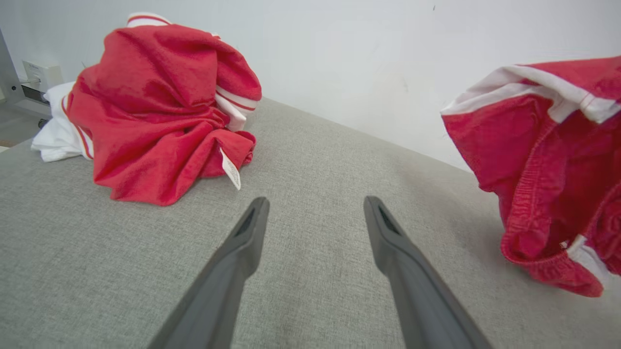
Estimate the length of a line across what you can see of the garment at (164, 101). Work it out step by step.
Real size ≈ 16.6 cm
Edges: (80, 147), (244, 60)
Size in the image = √((244 - 80)² + (147 - 60)²) = 186 px
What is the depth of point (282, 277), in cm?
17.1
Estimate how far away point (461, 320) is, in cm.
5.4
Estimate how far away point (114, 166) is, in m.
0.176
